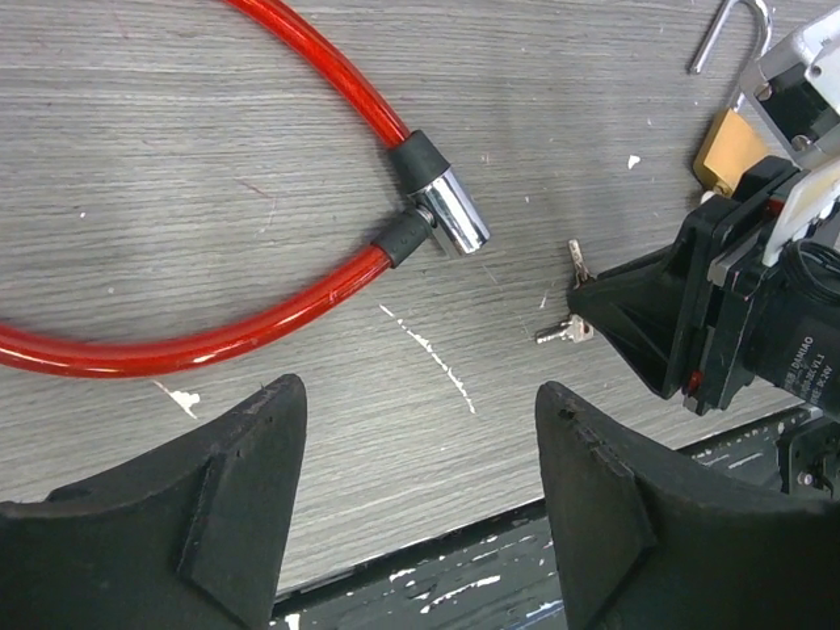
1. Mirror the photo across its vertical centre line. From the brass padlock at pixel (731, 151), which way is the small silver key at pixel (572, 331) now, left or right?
right
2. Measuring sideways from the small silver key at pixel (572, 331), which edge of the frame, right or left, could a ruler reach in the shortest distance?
right
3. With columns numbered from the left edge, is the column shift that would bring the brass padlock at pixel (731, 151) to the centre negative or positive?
negative
